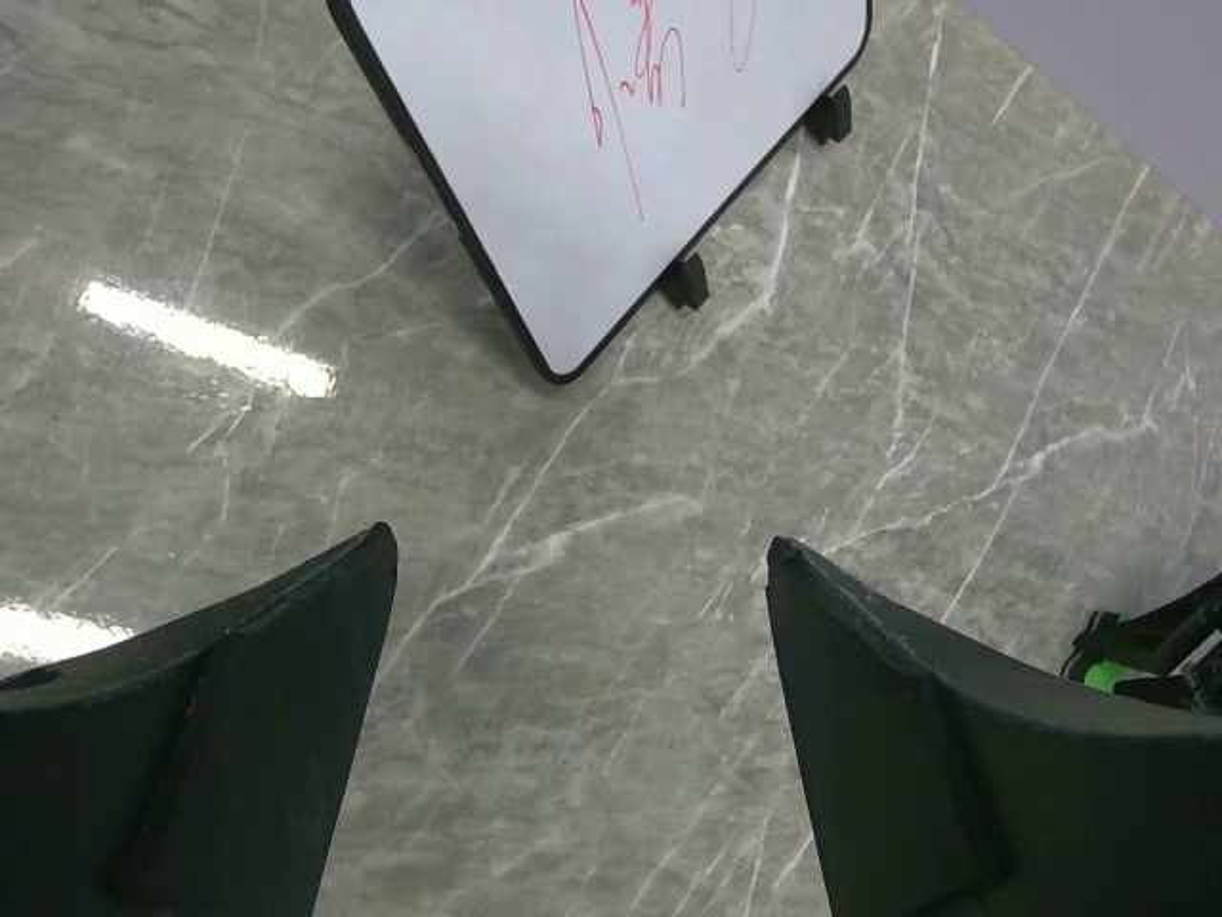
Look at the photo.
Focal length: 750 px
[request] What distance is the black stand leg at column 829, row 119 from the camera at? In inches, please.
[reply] 17.4 in
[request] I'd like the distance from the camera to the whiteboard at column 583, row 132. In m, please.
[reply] 0.307 m
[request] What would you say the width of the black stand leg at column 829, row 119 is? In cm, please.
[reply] 2.8 cm
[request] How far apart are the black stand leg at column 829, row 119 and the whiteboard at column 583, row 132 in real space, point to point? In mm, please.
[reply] 206 mm
